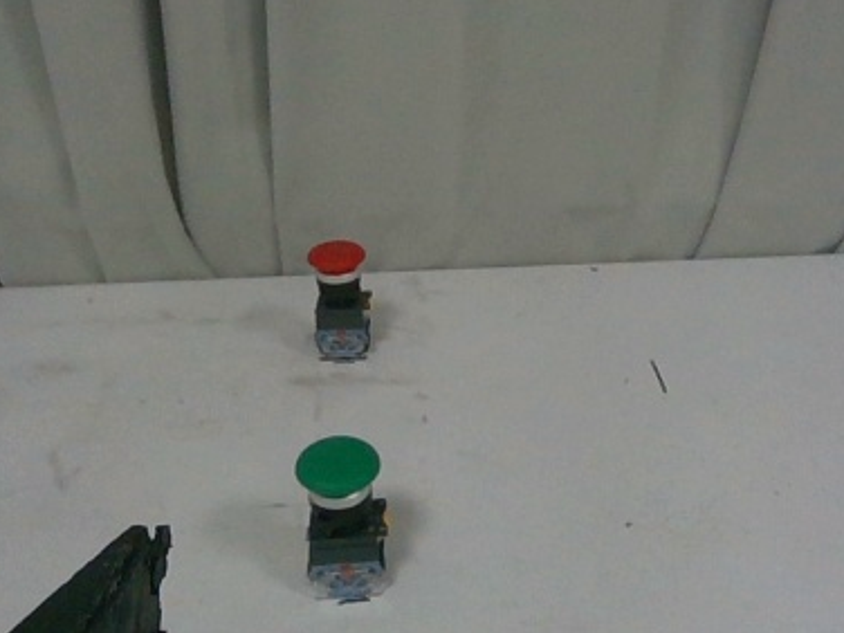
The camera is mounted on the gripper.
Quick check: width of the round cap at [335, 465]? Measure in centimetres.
Roughly 3.6 centimetres.

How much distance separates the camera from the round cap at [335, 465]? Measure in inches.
15.8 inches from the camera.

